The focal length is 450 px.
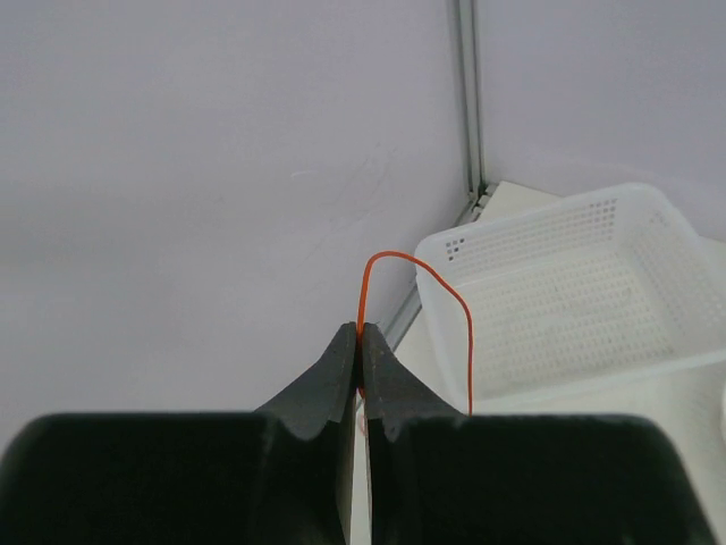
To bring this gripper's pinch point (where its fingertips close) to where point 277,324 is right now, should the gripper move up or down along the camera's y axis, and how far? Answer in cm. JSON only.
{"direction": "down", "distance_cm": 3.5}

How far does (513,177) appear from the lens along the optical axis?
0.789 metres

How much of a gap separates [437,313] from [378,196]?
0.178 metres

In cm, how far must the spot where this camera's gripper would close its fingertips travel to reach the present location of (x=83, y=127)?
24.6

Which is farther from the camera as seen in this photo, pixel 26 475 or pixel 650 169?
pixel 650 169

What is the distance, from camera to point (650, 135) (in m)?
0.579

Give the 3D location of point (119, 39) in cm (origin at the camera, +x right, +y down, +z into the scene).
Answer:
(-15.5, -15.1, 27.7)

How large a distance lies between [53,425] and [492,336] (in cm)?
66.4

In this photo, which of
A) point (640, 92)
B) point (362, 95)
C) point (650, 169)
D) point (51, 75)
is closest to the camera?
point (51, 75)

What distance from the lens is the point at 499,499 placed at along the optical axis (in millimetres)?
30

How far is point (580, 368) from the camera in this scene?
0.602 meters

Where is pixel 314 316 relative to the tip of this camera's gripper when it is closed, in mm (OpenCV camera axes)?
(-64, 30, 429)

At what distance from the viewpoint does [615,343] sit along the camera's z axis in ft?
1.993

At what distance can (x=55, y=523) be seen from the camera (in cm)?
2.9

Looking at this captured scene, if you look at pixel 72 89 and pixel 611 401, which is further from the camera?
pixel 611 401

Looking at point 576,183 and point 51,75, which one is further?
point 576,183

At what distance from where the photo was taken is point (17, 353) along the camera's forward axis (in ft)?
0.967

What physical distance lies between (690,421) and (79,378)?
0.660m

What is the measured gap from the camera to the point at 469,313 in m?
0.647

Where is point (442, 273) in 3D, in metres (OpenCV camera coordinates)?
(0.121, -0.010, 0.700)

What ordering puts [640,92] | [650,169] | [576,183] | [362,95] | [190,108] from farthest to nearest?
[576,183]
[650,169]
[640,92]
[362,95]
[190,108]

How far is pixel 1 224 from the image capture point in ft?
0.859

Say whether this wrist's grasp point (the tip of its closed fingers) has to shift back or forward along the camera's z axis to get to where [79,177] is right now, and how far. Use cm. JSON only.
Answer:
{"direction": "forward", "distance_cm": 13.8}

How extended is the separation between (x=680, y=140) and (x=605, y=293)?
22.2 centimetres

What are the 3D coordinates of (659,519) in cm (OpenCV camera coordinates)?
(1.9, 1.6, 2.9)

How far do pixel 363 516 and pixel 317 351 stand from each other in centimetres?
22.4

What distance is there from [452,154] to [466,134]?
4.8cm
